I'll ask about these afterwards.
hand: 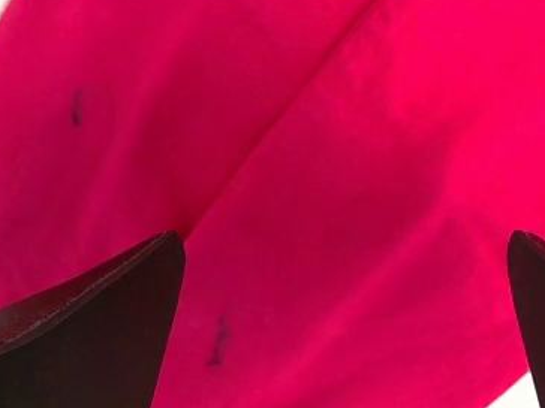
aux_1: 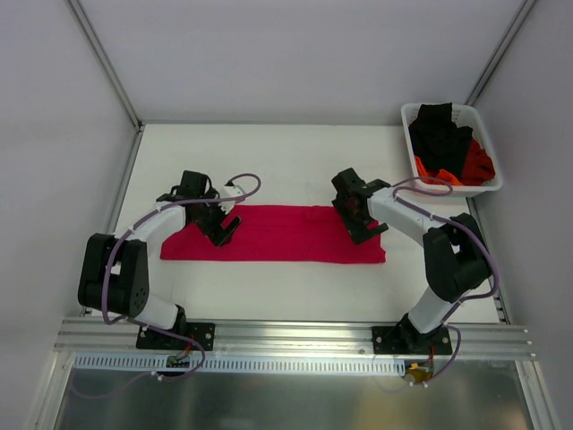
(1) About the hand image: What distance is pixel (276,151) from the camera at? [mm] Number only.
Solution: 166
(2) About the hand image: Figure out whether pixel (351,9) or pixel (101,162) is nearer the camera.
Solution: pixel (351,9)
